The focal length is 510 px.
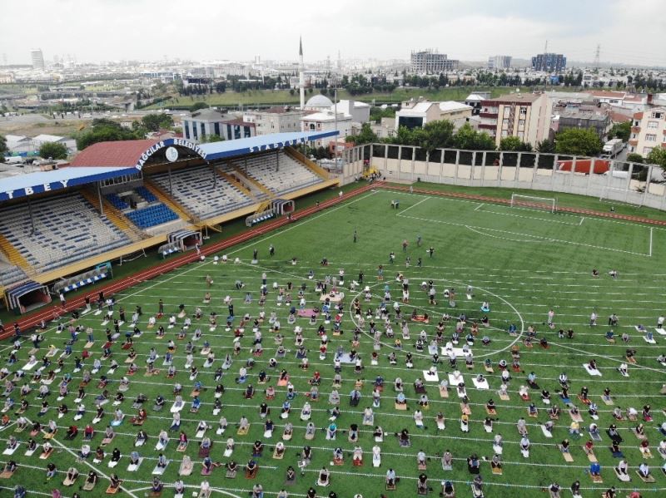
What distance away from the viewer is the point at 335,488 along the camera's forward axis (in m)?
19.1

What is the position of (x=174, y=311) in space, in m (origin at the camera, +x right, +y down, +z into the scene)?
(-10.45, 4.11, 33.66)

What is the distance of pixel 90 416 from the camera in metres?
23.4

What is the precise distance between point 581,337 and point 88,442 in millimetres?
26505

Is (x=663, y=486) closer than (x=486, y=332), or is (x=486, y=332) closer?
(x=663, y=486)

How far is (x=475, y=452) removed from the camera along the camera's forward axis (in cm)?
2089

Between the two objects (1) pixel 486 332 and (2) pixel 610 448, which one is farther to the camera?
(1) pixel 486 332

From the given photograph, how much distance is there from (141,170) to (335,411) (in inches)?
1431

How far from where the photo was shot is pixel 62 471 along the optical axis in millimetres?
20219

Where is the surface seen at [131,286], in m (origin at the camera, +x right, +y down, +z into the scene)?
(-14.95, 2.77, 37.84)

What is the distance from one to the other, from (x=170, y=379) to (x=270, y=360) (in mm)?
5184

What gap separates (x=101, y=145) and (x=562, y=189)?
178ft

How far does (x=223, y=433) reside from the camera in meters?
22.1

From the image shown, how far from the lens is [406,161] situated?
72875 mm

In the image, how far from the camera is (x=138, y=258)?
1703 inches

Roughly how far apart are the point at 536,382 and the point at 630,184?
4464 cm

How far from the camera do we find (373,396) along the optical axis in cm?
2438

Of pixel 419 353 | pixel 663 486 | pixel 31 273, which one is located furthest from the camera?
pixel 31 273

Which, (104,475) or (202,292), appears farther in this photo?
(202,292)

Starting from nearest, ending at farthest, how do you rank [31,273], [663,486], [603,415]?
[663,486] → [603,415] → [31,273]

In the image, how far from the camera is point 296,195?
60.8 m

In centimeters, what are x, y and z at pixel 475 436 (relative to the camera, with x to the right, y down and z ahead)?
(610, 800, 2183)

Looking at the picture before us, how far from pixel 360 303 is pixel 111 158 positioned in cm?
2658
